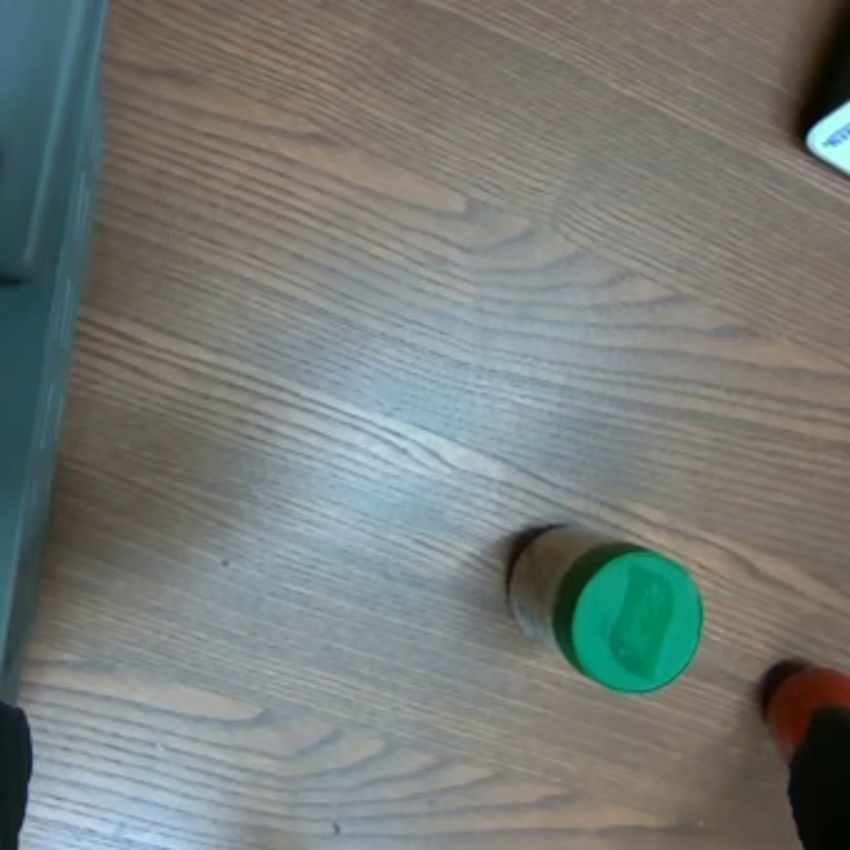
Input: Please, the length of the green-lidded jar (cm)? Answer in JSON.
Output: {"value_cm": 9.8}
Input: Grasp planning: width of the green-lidded jar (cm)? Answer in JSON.
Output: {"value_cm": 5.9}
Input: what is distance of the green-lidded jar to the camera
[cm] Answer in JSON.
Output: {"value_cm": 36.0}
